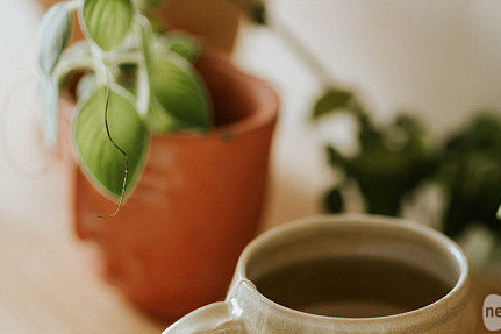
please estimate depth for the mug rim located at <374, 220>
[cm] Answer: about 57.0 centimetres
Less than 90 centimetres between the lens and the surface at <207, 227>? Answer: yes
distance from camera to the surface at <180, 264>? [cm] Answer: about 64.0 centimetres
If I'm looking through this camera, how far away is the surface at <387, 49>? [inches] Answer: about 29.3 inches
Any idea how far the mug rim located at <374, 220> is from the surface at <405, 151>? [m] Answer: about 0.114 metres
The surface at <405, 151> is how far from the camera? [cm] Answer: about 67.4 centimetres
